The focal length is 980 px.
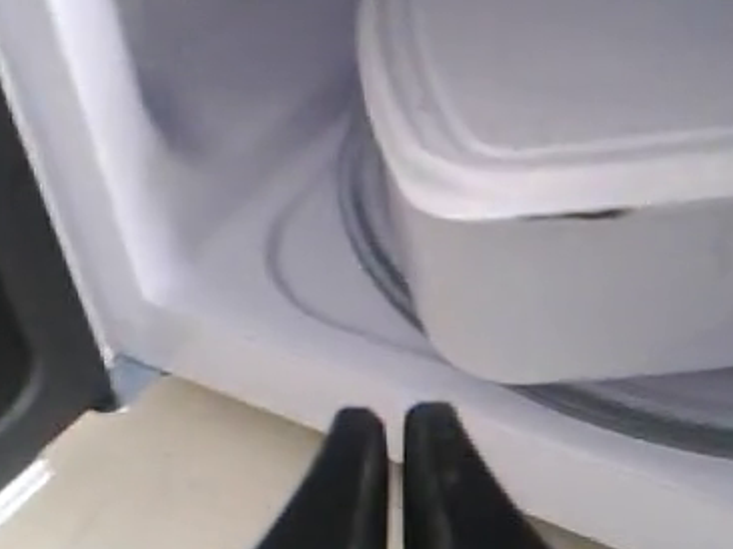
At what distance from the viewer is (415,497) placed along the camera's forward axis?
0.308ft

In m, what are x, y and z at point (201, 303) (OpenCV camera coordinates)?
(-0.049, 0.008, 0.297)

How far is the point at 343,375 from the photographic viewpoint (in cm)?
27.4

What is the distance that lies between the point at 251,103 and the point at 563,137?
0.152 metres

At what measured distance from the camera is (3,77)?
0.256 meters

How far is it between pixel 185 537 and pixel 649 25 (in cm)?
19.4

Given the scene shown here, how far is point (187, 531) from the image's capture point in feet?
0.984

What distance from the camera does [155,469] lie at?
320mm

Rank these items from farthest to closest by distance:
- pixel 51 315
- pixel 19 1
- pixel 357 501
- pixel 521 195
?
pixel 51 315 > pixel 19 1 > pixel 521 195 > pixel 357 501

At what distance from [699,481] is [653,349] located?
0.104 feet

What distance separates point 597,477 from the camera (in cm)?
24.2

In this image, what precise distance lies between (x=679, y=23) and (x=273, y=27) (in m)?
0.155

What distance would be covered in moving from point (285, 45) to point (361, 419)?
257mm

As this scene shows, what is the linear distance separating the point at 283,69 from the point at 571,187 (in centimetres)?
17.5

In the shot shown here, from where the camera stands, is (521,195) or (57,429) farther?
(57,429)

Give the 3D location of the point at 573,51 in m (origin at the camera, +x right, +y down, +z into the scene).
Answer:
(0.050, -0.053, 0.232)

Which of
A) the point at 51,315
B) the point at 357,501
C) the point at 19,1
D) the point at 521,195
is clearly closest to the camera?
the point at 357,501

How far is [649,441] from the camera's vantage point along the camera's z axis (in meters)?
0.233

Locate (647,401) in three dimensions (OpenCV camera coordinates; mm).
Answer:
(68, 31, 239)

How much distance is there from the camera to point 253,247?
311 mm

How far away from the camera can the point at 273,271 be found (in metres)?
0.302

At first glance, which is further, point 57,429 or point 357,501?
point 57,429

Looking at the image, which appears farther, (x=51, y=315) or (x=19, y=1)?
(x=51, y=315)
